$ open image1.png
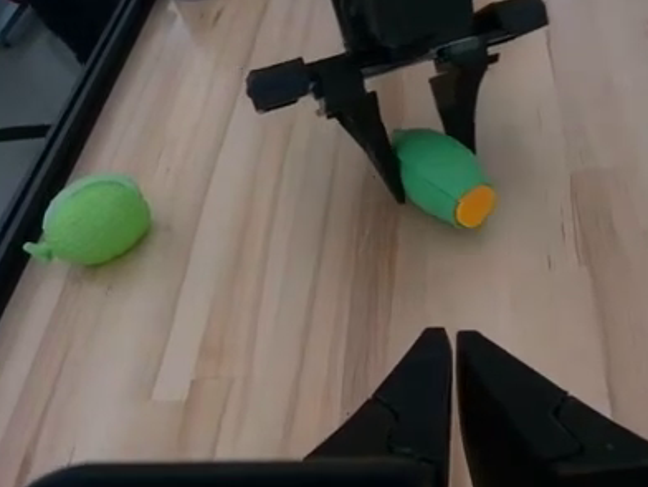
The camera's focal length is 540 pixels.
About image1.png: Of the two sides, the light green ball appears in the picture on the left.
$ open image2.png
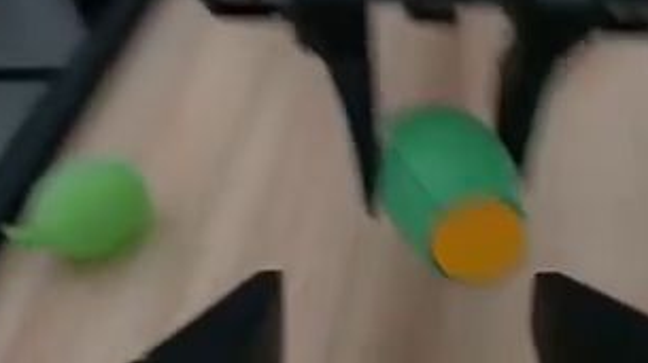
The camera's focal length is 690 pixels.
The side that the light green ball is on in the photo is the left.
